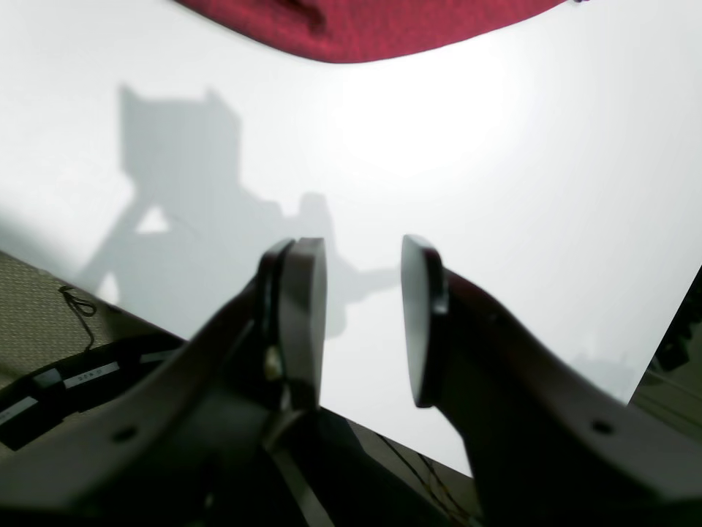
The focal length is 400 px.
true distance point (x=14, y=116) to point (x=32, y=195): 2.7 centimetres
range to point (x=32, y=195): 14.5 centimetres
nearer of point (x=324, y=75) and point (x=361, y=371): point (x=324, y=75)
